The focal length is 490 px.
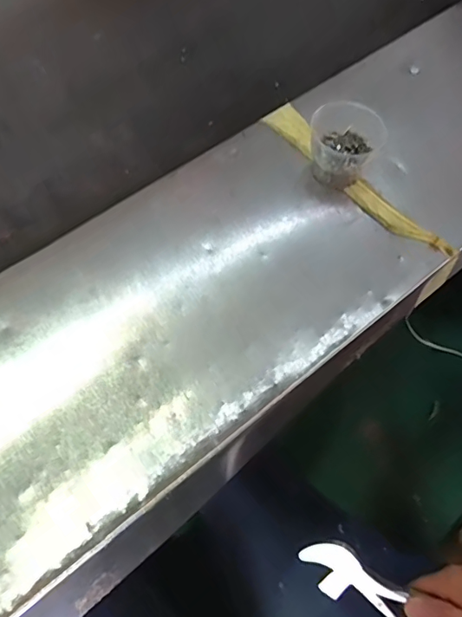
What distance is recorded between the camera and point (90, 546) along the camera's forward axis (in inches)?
12.60

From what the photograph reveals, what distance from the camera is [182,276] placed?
406 mm

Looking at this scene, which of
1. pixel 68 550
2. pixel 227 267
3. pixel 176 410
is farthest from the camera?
pixel 227 267

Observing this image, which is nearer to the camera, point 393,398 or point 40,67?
point 40,67

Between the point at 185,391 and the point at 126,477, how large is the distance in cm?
7.3

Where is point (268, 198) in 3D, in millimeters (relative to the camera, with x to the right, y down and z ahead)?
(34, -100, 444)

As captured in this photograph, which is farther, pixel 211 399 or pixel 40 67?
pixel 40 67

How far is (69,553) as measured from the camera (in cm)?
31.9

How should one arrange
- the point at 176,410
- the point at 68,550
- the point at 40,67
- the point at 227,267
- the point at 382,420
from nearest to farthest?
1. the point at 68,550
2. the point at 176,410
3. the point at 227,267
4. the point at 40,67
5. the point at 382,420

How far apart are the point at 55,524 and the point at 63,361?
11.5cm

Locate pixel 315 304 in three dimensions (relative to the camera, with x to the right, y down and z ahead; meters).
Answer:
(0.068, -0.003, 0.395)

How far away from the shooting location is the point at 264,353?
383 mm

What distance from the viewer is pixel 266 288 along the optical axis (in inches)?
15.84

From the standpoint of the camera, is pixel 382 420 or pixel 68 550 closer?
pixel 68 550

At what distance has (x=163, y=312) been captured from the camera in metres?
0.393

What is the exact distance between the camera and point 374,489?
36.76 inches

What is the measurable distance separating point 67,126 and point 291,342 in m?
0.356

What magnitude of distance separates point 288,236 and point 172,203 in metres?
0.105

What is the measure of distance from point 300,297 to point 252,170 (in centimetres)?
13.9

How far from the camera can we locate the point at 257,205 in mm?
438

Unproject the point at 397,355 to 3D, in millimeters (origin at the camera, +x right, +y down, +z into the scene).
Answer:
(349, 99, 1027)

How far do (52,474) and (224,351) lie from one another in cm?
15.1

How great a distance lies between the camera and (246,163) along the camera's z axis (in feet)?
1.515
